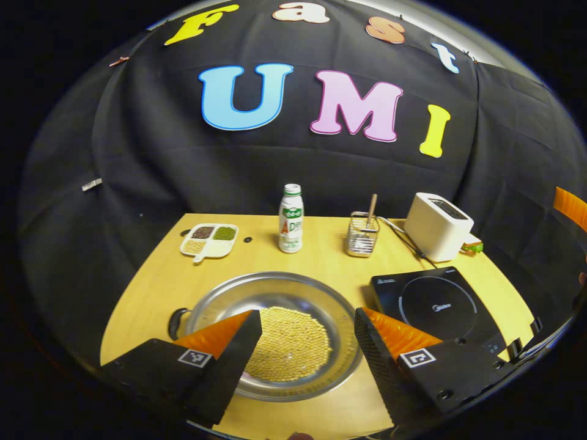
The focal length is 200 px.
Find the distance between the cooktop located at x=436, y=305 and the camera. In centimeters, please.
Maybe 26.8 cm.

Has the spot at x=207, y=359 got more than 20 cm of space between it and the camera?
No.

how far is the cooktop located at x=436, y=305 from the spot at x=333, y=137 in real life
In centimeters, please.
Approximately 66.6 cm.

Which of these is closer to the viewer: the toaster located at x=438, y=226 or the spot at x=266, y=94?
That's the toaster located at x=438, y=226.

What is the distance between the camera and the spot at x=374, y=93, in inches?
The depth is 21.4 in.

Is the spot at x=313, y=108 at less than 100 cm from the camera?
Yes.

